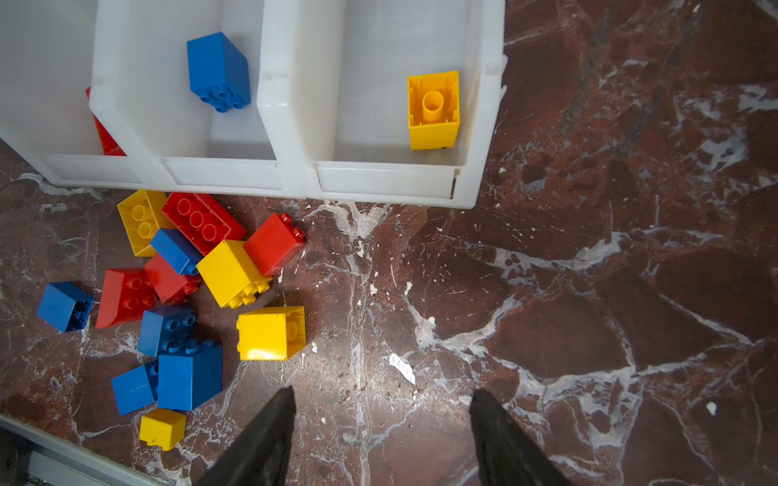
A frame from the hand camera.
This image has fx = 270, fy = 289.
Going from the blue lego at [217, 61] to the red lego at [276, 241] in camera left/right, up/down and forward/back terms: 4.3 centimeters to the right, 13.1 centimeters down and 0.8 centimeters forward.
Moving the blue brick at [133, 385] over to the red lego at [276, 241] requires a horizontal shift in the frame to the right.
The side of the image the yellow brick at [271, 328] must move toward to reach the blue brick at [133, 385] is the left.
